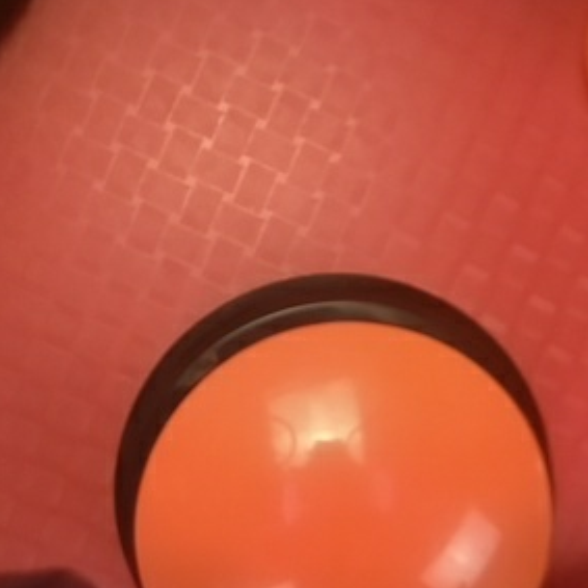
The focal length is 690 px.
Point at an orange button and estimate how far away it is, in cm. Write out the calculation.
Location: (341, 518)
Endpoints: (134, 525), (551, 525)
Size in pixels = 551 − 134 = 417 px
Actual size ≈ 6.8 cm
Depth = focal length × actual size / size in pixels = 690 × 6.8 / 417 = 11.3 cm
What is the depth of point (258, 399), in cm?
10.6
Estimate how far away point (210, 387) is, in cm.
10.6
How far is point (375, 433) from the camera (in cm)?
10.8
